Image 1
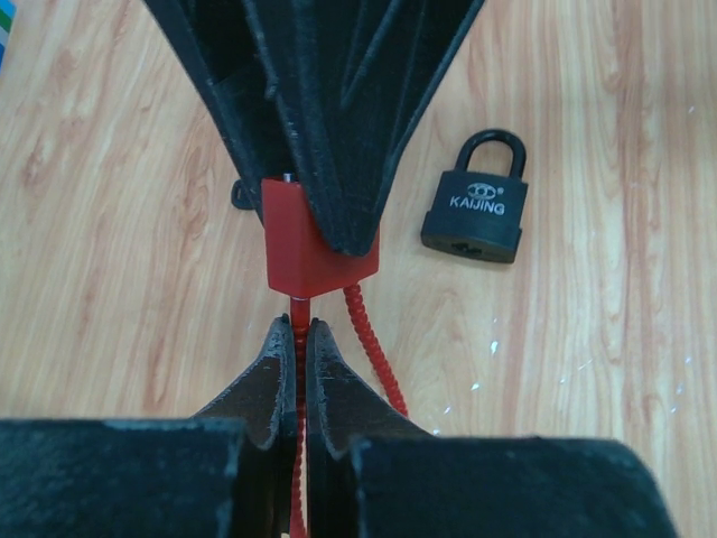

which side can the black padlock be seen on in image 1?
right
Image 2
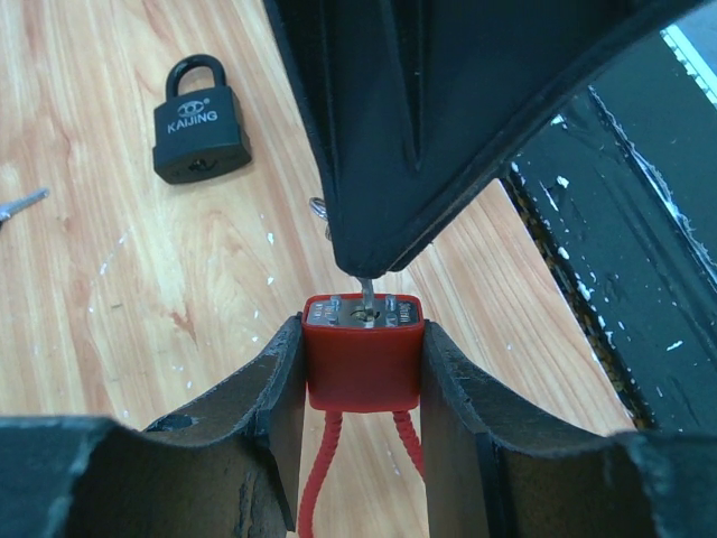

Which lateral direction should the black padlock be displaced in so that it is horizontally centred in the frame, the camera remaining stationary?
right
